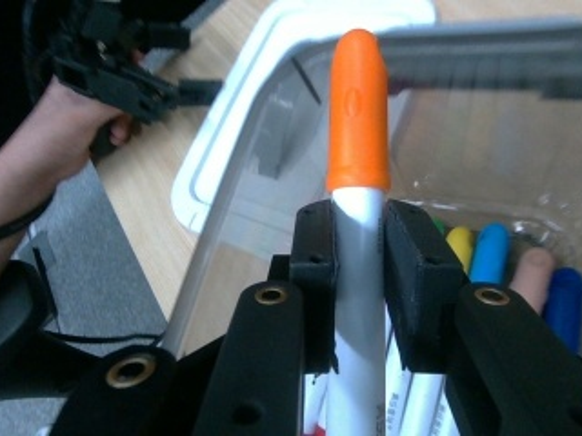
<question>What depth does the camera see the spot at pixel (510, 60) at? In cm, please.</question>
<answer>Looks like 13.9 cm.</answer>
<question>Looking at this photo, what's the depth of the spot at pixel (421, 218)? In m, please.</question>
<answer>It's 0.091 m away.</answer>
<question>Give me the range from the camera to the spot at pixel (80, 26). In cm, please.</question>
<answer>Around 30.5 cm.</answer>
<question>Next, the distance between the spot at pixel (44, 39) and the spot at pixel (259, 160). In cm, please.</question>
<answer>approx 26.5 cm</answer>
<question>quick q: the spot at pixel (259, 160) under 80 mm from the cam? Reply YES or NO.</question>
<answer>NO.</answer>
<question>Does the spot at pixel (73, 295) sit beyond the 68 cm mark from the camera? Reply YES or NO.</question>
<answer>YES.</answer>
